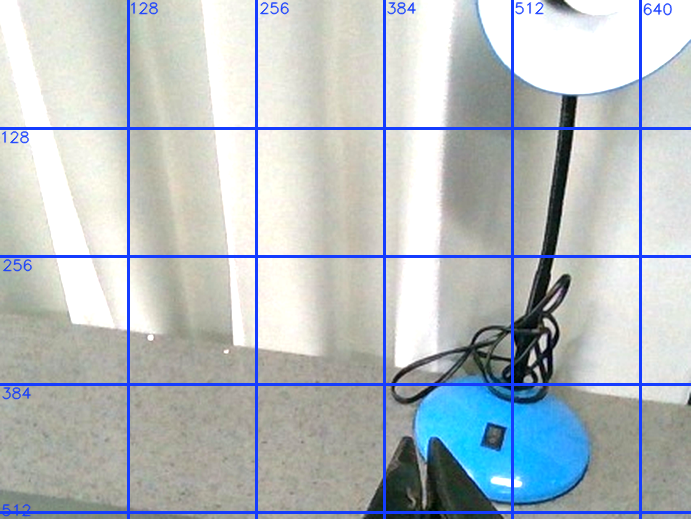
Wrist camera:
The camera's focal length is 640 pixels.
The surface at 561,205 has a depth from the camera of 45.3 cm.
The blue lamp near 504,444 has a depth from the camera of 46.7 cm.
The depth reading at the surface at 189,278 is 64.1 cm.
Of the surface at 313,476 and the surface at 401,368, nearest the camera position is the surface at 313,476.
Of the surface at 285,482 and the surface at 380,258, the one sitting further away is the surface at 380,258.
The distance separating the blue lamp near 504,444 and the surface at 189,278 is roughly 34.6 cm.
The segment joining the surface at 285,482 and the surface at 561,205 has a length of 28.1 cm.
